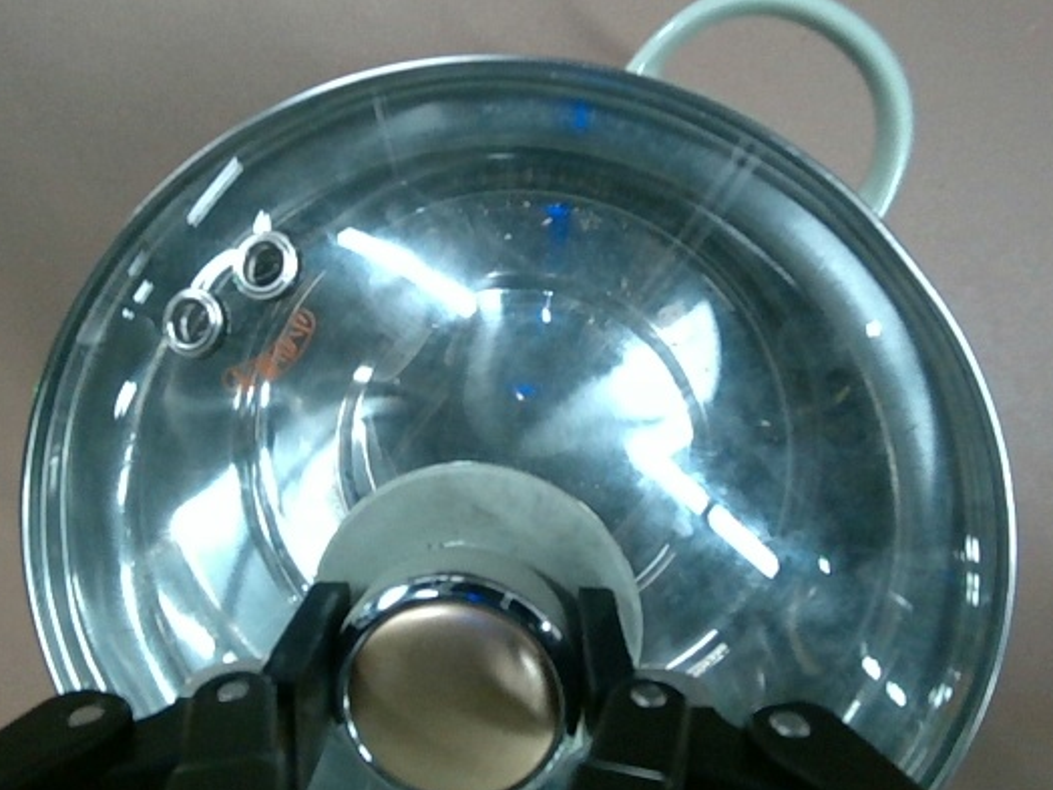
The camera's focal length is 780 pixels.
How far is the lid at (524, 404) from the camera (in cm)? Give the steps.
Actual span ≈ 21.7 cm
Edge pixels: (51, 362), (1002, 447)
Span in pixels = √((1002 − 51)² + (447 − 362)²) = 955 px
Distance from the camera = focal length × actual span / span in pixels = 780 × 21.7 / 955 = 17.7 cm
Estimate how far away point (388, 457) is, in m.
0.200
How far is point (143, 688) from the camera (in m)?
0.197
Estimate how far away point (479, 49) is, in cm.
29.7
